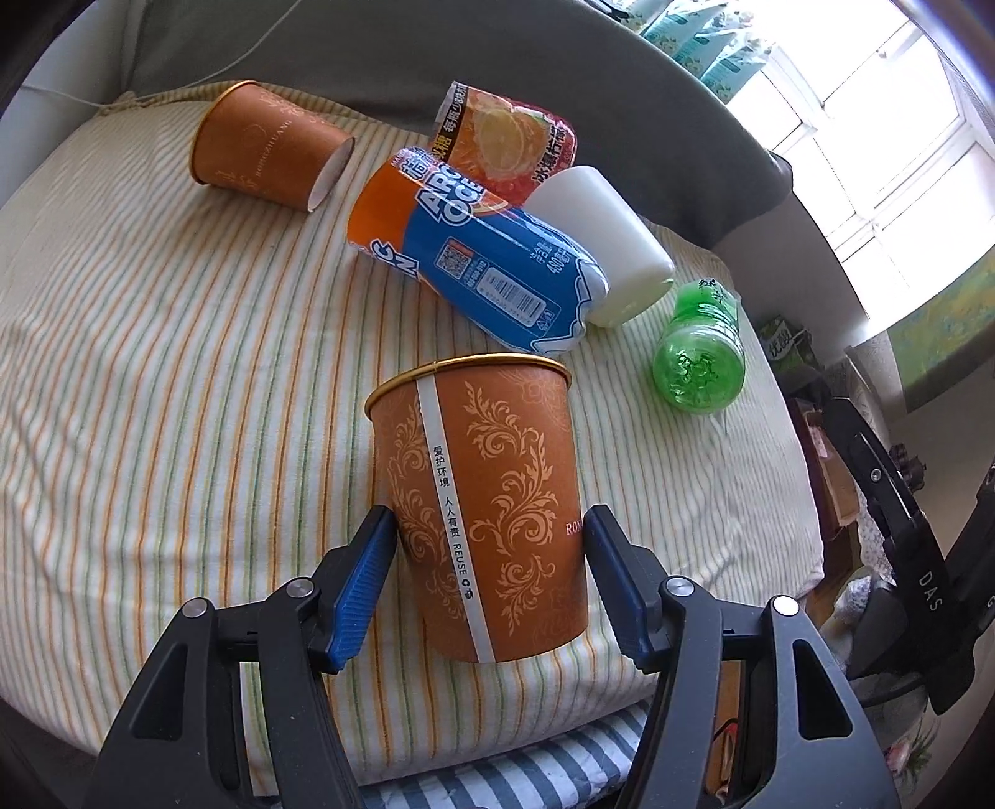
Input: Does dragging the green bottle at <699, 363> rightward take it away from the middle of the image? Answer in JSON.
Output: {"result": "yes"}
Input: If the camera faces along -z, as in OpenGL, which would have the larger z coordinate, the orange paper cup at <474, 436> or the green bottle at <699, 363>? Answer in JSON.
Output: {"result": "the orange paper cup"}
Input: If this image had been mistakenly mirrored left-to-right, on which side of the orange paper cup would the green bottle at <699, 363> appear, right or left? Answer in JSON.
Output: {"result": "left"}
